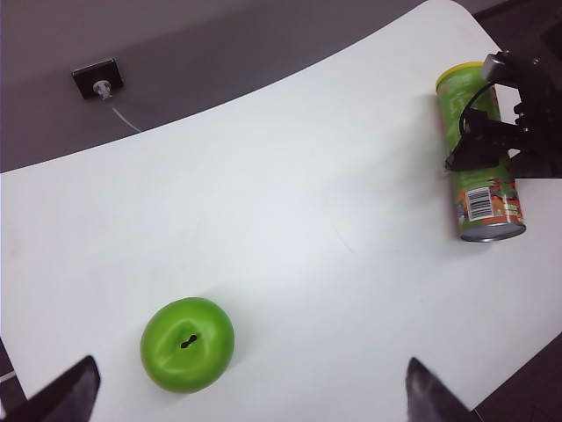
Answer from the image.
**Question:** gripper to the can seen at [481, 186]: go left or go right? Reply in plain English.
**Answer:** To line up with the can seen at [481, 186], the gripper must shift right.

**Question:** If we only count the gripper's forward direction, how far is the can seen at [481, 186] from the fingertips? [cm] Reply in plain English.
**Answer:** Measured along the approach axis, the fingertips are short of the can seen at [481, 186] by 32.6 cm.

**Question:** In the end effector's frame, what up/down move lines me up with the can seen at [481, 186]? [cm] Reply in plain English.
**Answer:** The up/down move of the end effector in its own frame that lines it up with the can seen at [481, 186] is 10.5 cm down.

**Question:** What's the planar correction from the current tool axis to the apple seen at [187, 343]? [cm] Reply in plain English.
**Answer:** To center the apple seen at [187, 343] on the tool axis, the gripper moves 7.7 cm left and 17.9 cm down.

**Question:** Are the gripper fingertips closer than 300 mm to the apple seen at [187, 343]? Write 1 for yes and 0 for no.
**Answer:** 1

